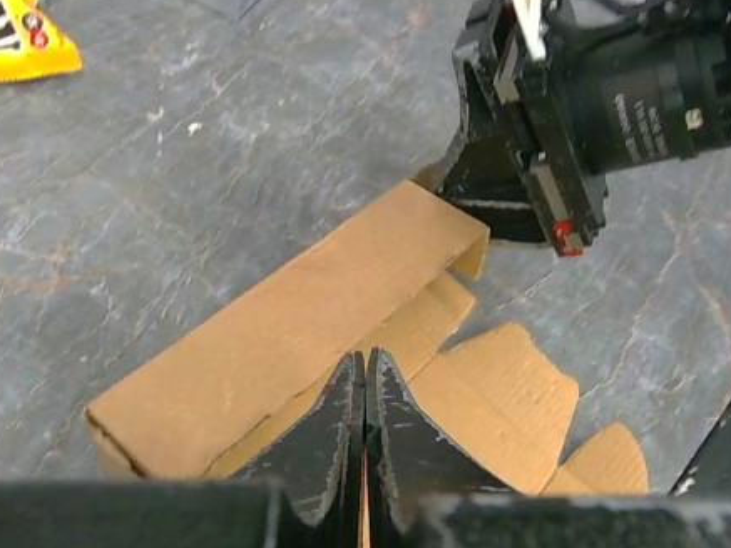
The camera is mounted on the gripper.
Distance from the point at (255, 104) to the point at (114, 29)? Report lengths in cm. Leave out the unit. 10.7
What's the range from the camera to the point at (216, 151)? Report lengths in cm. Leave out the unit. 40.8
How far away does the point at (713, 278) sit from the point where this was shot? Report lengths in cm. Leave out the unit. 47.2
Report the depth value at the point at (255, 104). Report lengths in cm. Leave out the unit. 43.9
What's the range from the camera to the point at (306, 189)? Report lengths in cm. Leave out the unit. 41.1
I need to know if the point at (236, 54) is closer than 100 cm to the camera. Yes.
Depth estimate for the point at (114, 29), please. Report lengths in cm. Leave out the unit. 44.0
